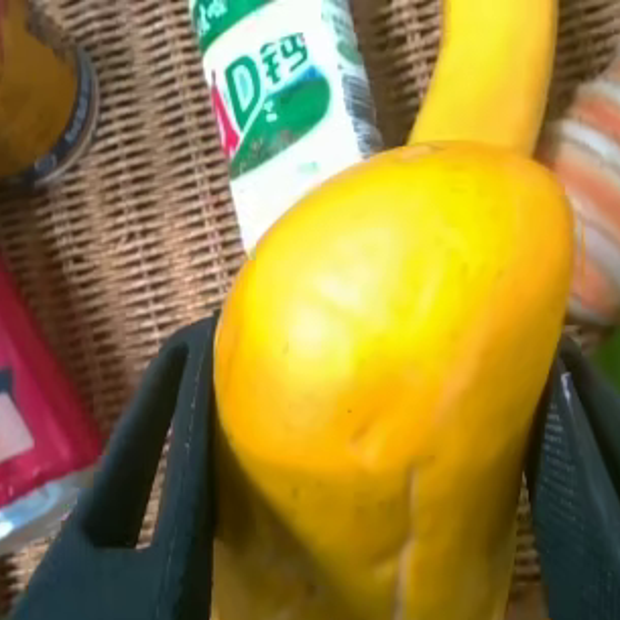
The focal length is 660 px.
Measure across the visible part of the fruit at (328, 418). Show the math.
Actual size ≈ 5.2 cm
Opposite edges: (216, 396), (521, 457)
Apparent size = √((521 - 216)² + (457 - 396)²) = 311 px
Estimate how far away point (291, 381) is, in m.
0.099
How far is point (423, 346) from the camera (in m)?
0.095
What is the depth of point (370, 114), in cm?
20.3
